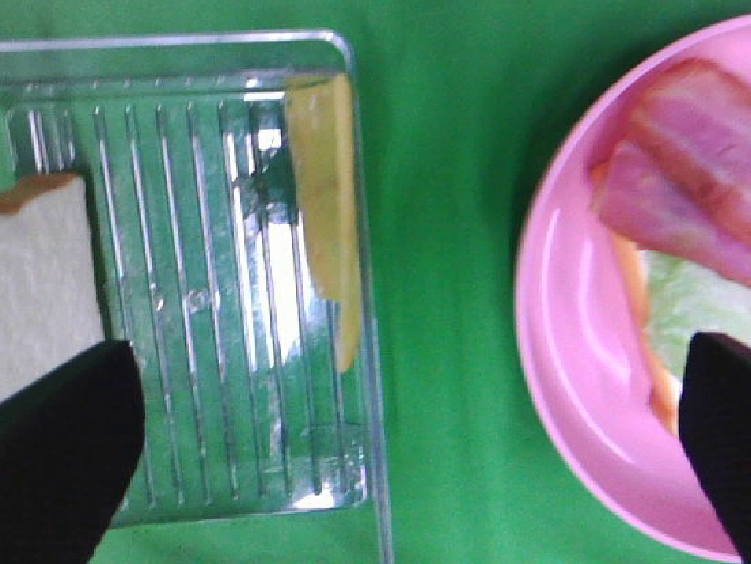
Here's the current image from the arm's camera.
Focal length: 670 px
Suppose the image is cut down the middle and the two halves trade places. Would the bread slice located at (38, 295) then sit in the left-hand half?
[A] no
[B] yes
[A] no
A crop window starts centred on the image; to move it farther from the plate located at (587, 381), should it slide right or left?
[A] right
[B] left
[B] left
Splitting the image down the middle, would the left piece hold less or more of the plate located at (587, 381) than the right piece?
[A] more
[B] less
[B] less
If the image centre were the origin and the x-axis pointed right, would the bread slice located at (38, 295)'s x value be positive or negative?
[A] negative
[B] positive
[A] negative
